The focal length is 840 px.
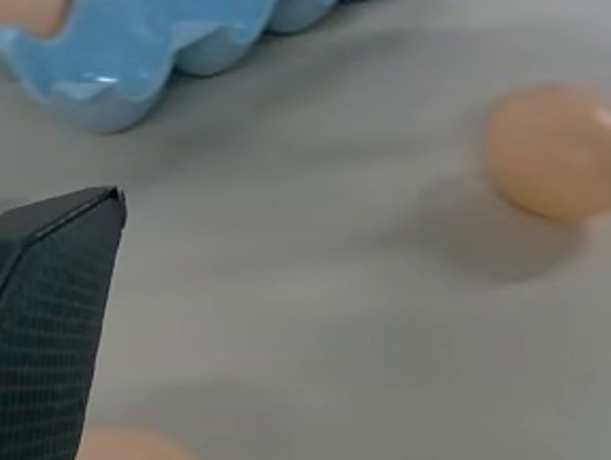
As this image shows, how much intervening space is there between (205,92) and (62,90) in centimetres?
6.2

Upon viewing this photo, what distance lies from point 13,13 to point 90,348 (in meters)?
0.206

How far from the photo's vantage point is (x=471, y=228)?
245mm

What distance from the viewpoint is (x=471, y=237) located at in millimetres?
242

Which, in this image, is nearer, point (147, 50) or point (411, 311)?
point (411, 311)

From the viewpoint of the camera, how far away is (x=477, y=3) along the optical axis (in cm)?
36.2

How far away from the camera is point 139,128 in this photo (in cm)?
27.8

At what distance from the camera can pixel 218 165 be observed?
0.871 ft

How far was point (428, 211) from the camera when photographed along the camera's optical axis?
251mm

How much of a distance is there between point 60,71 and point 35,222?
7.80 inches

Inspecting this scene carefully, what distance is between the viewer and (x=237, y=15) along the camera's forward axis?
11.92 inches

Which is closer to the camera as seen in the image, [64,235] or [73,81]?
[64,235]

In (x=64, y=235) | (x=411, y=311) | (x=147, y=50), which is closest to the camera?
(x=64, y=235)

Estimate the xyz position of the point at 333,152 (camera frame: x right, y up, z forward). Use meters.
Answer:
(0.009, 0.026, 0.272)

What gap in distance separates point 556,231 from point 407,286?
0.052 m

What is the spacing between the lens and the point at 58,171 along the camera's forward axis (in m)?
0.260

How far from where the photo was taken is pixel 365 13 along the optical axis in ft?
1.144

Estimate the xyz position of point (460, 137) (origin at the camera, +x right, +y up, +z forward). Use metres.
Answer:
(0.052, 0.032, 0.281)

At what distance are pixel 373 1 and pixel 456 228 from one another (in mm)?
150

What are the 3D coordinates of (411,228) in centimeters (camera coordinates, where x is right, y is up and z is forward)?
(3.1, 0.1, 24.5)

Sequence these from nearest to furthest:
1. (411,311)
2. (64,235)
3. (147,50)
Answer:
1. (64,235)
2. (411,311)
3. (147,50)

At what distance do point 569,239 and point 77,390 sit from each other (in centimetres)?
18.2
